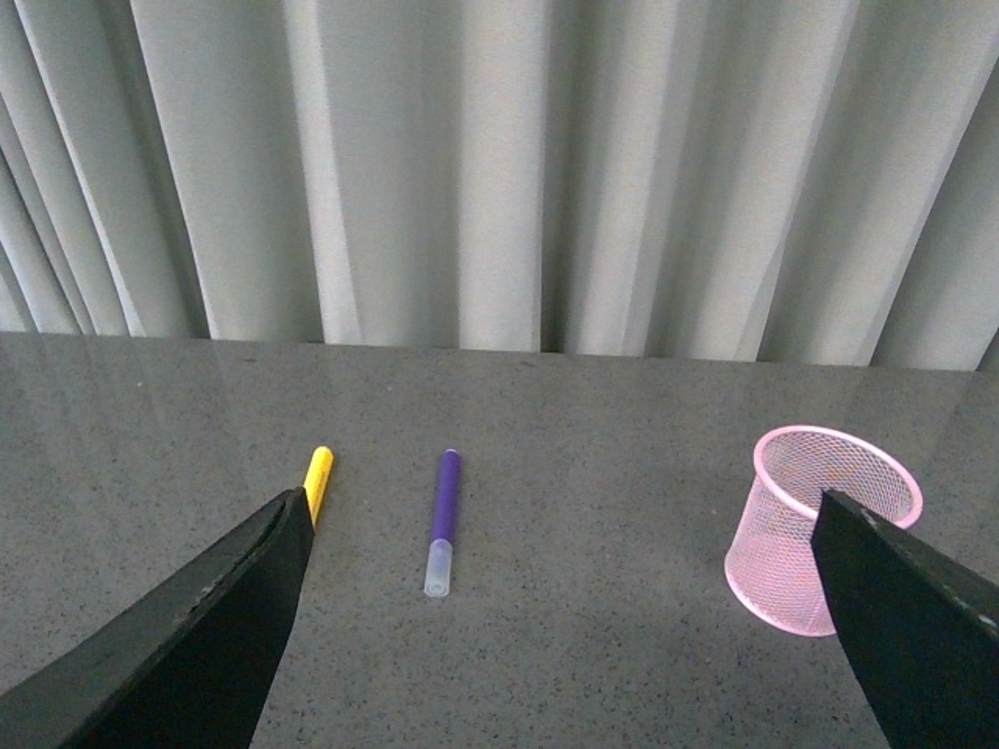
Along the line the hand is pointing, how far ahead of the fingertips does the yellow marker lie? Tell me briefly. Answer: Around 30.2 cm to go.
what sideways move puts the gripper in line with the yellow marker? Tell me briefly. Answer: About 14.5 cm left.
